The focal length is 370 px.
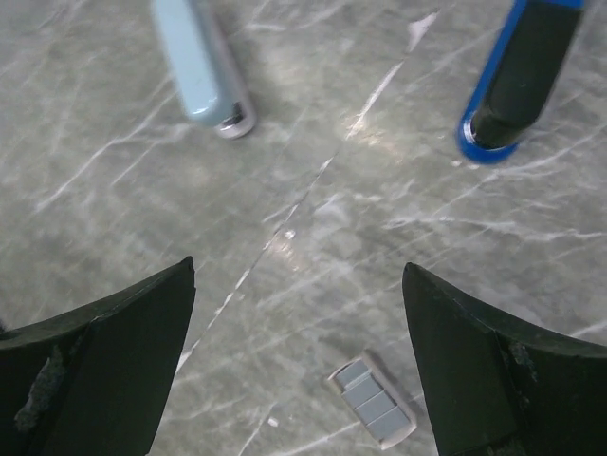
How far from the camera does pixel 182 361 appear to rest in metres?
0.300

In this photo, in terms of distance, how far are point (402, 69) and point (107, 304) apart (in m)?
0.221

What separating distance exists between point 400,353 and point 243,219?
14.6 cm

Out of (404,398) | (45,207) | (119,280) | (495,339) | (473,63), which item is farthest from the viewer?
(45,207)

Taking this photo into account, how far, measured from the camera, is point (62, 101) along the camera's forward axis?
325 millimetres

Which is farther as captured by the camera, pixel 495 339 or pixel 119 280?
pixel 119 280

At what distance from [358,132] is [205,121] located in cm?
10.1

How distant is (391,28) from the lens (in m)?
0.244

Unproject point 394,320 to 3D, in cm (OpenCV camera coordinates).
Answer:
(5.6, 6.3, 25.1)

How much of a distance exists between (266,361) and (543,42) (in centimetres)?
25.8

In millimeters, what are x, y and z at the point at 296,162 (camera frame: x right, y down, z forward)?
(-10, -45, 266)

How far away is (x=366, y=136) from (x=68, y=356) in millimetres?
216

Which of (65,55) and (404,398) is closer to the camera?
(404,398)

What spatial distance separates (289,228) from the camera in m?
0.270

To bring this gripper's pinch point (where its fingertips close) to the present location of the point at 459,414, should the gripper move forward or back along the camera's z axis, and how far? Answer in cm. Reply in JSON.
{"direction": "back", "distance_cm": 5.7}

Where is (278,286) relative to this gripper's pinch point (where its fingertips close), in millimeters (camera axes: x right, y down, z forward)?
(-18, 26, 125)

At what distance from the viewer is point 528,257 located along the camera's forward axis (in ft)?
0.743

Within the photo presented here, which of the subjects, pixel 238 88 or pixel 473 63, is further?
pixel 238 88

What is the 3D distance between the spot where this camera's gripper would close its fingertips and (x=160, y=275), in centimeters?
5.1

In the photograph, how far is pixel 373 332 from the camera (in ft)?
0.838

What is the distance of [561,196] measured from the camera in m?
0.220

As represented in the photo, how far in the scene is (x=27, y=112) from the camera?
0.337 meters

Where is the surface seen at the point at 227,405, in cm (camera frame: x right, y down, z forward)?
(-6.5, 14.0, 29.0)

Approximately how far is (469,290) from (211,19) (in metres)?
0.266

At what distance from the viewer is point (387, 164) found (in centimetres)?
24.8

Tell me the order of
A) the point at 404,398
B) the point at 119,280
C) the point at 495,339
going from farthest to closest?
the point at 119,280 → the point at 404,398 → the point at 495,339

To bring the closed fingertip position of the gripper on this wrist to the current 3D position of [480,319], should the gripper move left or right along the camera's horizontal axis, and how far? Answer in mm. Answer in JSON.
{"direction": "right", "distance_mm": 46}
